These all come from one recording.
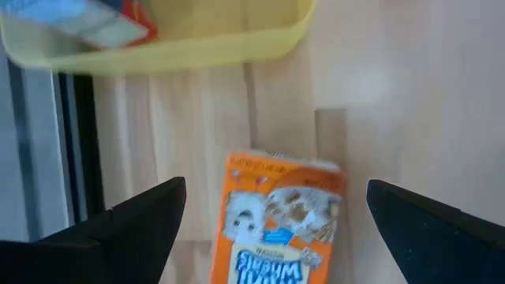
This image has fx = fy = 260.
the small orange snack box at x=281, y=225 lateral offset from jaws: 0.6 cm to the right
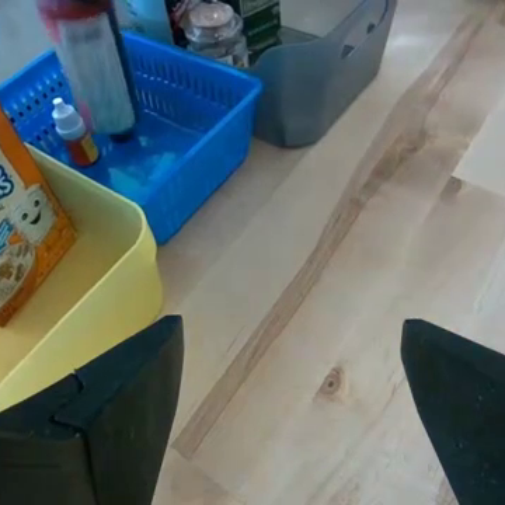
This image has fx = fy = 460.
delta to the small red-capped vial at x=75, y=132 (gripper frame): 12.7 cm to the left, 3.1 cm up and 20.9 cm forward
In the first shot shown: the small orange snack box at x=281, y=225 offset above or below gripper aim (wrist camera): 4.7 cm down
